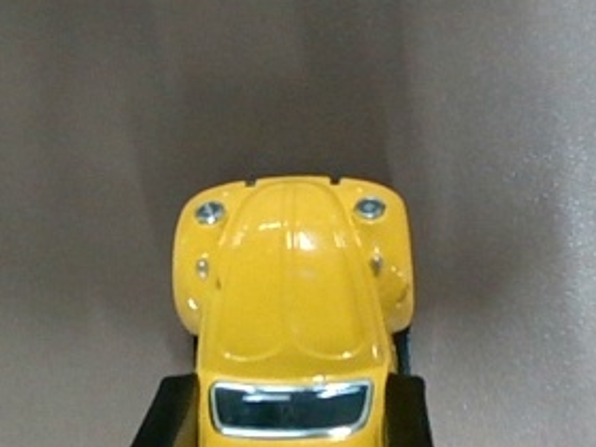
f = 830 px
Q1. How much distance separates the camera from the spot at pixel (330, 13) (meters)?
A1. 0.162 m

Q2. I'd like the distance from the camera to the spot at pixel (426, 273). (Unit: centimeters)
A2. 17.3 cm

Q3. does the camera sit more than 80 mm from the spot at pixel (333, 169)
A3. yes

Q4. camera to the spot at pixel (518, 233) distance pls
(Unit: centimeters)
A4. 16.7 cm

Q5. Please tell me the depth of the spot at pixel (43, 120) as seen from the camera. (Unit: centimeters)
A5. 17.5 cm

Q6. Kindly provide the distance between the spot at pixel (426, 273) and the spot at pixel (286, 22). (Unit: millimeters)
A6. 59 mm

